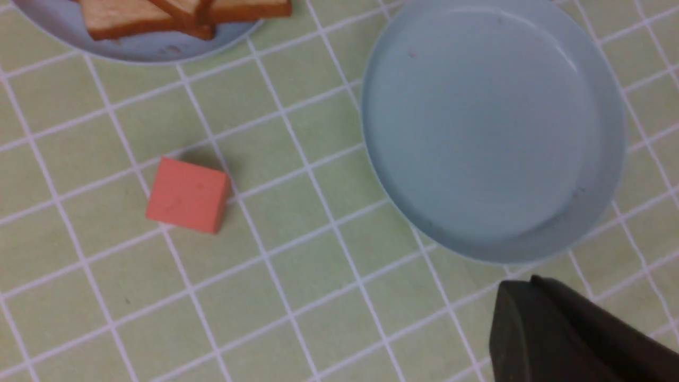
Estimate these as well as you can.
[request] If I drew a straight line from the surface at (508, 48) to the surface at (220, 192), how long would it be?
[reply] About 229 millimetres.
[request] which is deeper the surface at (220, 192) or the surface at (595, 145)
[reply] The surface at (595, 145).
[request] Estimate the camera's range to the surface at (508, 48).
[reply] About 347 millimetres.
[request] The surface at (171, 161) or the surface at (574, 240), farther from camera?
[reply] The surface at (574, 240).
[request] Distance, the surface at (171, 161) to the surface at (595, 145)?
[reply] About 285 millimetres.
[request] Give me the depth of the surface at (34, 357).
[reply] About 278 millimetres.
